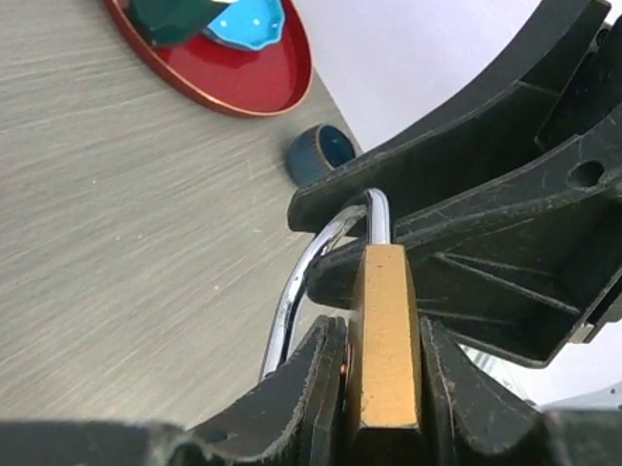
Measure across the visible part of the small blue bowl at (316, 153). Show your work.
Real span ≈ 9.1 cm
Edge pixels: (286, 172), (342, 135)
Apparent span = √((342 - 286)² + (172 - 135)²) = 67 px
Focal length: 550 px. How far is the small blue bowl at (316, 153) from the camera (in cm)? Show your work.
Depth = focal length · real span / apparent span = 550 · 9.1 / 67 = 74.7 cm
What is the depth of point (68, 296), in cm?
45.9
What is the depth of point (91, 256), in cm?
48.6
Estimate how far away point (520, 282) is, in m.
0.170
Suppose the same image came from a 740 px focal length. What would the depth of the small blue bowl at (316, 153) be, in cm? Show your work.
Depth = focal length · real span / apparent span = 740 · 9.1 / 67 = 100.5 cm
